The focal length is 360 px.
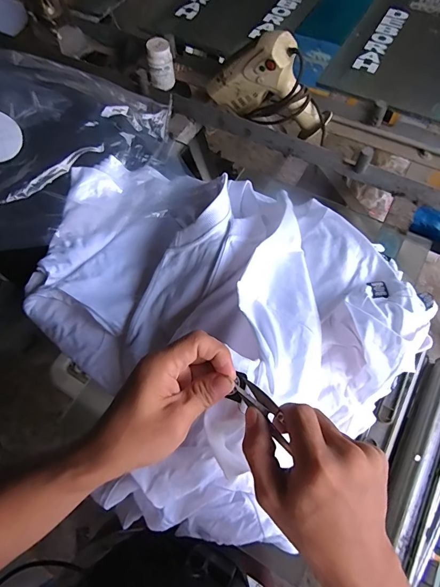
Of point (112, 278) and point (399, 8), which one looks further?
point (399, 8)

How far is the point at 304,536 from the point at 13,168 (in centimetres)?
64.4

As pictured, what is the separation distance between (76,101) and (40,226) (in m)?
0.240

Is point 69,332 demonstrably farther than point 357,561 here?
Yes

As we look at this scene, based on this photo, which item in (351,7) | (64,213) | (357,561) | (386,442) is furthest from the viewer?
(351,7)

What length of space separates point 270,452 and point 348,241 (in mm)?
358

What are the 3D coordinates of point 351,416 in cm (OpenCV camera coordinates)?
(17.4, 16.2, 47.6)

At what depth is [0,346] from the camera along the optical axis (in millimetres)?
660

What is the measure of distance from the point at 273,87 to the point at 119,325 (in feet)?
1.948

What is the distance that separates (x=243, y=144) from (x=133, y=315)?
6.034 feet

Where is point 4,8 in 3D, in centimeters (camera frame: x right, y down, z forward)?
(-64.2, -84.9, 107.2)

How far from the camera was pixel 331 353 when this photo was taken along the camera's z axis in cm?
48.7

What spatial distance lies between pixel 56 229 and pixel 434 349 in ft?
3.656

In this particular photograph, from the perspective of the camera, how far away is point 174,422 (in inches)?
10.05

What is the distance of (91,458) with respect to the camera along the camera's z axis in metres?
0.258

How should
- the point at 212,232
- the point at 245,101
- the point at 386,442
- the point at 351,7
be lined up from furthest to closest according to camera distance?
the point at 351,7
the point at 386,442
the point at 245,101
the point at 212,232

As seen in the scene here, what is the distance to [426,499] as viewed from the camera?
893 mm

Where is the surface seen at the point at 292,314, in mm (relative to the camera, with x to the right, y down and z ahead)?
(93, 27, 460)

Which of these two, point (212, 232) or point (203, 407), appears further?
point (212, 232)

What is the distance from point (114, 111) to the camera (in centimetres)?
64.9

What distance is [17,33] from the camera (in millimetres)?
1131

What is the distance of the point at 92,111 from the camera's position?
0.629 m

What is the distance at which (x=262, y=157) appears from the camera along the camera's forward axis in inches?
80.48
